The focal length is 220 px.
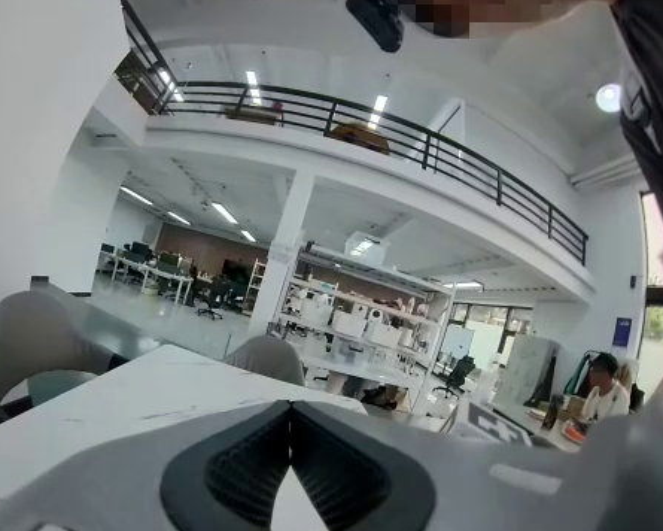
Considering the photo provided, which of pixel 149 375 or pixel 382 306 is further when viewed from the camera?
pixel 382 306

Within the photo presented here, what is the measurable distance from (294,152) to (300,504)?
2.860 meters

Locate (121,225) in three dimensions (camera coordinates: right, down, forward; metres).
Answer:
(-5.505, -1.256, 4.490)

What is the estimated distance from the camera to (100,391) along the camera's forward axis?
25.1 cm

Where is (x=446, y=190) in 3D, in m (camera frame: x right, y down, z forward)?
(1.397, -0.923, 2.642)

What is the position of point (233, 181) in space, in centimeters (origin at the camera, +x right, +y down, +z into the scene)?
(-173.1, -157.8, 377.5)

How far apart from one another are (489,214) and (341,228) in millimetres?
2733

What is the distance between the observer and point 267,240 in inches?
226.81

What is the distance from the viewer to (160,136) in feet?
7.651

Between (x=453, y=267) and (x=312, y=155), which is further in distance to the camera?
(x=453, y=267)

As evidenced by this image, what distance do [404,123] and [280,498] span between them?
3845 mm

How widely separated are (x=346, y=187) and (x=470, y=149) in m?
2.136

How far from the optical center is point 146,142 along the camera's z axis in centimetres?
230.5

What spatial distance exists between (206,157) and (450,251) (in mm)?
4478

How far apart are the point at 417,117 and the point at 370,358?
18.803 feet

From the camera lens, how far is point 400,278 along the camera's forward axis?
8.825 feet

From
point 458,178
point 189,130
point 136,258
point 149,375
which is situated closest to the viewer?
point 149,375

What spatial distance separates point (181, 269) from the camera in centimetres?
504.5

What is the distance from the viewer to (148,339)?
1974mm

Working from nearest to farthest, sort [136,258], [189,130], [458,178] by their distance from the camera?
1. [189,130]
2. [458,178]
3. [136,258]

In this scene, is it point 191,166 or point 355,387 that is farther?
point 191,166

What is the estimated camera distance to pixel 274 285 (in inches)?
90.86

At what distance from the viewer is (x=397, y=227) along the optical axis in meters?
3.643
